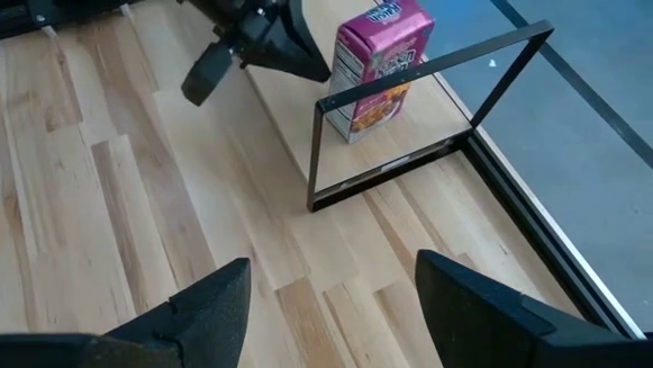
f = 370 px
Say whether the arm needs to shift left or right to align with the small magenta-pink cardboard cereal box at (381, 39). right
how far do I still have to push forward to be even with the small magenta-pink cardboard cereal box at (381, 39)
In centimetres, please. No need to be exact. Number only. 21
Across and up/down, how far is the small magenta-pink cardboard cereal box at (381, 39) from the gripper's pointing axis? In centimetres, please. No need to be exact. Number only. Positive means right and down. 5, -8
